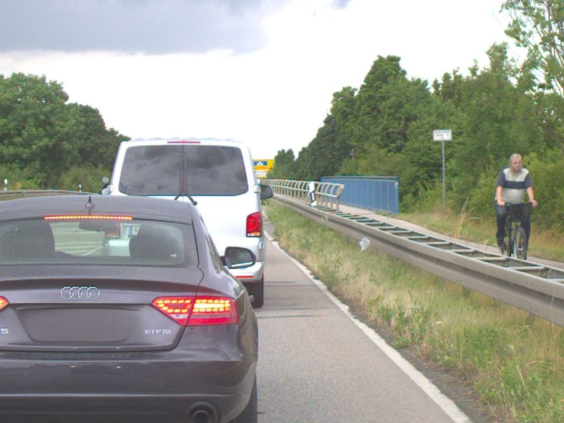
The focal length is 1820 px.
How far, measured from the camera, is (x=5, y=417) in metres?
8.72

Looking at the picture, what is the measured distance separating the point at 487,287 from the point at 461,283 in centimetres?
478

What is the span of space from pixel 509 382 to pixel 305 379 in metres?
2.15

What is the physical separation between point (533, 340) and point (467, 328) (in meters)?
1.26

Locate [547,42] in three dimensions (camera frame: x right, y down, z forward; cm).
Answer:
(572, -362, 3950)

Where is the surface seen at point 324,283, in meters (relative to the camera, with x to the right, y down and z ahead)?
(0.61, 1.02, 26.09)

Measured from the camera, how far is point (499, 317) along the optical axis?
54.5ft

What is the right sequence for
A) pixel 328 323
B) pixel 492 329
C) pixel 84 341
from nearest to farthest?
pixel 84 341, pixel 492 329, pixel 328 323

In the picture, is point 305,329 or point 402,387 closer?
point 402,387

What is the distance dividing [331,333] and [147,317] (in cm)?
890

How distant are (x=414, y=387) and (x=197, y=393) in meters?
4.76

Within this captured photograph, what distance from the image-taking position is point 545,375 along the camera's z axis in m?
11.6

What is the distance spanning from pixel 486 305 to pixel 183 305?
362 inches

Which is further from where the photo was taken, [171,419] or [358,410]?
[358,410]

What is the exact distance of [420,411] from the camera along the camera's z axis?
11963mm

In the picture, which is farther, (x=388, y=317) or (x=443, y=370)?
(x=388, y=317)

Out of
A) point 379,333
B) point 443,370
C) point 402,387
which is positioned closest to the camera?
point 402,387

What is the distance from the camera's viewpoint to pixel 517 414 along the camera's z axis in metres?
11.1

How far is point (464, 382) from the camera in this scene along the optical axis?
532 inches

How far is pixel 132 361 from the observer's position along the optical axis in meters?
8.76

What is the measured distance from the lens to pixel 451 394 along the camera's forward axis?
12914mm

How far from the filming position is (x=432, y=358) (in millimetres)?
15050

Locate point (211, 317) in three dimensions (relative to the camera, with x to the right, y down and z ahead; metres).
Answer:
(-0.34, 0.52, 8.89)
